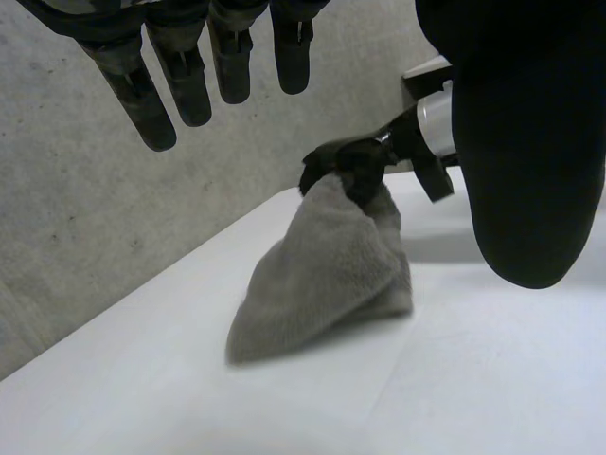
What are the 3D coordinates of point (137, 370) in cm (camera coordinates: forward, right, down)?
(44.2, -19.9, 16.7)

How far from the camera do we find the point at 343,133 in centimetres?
127.6

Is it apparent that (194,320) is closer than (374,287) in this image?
No

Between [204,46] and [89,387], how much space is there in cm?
71.0

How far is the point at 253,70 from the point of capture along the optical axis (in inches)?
37.20

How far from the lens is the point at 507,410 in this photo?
0.255 metres

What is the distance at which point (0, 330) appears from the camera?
1.775ft

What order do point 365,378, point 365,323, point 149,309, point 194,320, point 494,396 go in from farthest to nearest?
1. point 149,309
2. point 194,320
3. point 365,323
4. point 365,378
5. point 494,396

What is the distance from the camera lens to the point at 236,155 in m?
0.902

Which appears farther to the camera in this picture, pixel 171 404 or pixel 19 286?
pixel 19 286

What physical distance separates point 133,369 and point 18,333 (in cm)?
25.0

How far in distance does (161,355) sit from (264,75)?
77.2 cm

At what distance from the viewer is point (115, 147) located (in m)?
0.676

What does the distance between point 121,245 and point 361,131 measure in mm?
969

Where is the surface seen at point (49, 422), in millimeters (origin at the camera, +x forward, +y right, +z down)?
(406, -280, 211)

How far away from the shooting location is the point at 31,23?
0.577 m

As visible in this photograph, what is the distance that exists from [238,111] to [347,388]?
29.59 inches

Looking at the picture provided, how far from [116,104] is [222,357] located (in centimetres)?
52.2

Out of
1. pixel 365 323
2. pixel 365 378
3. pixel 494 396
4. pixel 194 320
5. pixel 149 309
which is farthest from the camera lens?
pixel 149 309

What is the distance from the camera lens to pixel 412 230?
0.546m

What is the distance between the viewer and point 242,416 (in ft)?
1.072

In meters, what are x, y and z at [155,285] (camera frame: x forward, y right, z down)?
(0.680, -0.272, 0.101)

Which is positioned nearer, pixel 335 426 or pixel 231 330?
pixel 335 426
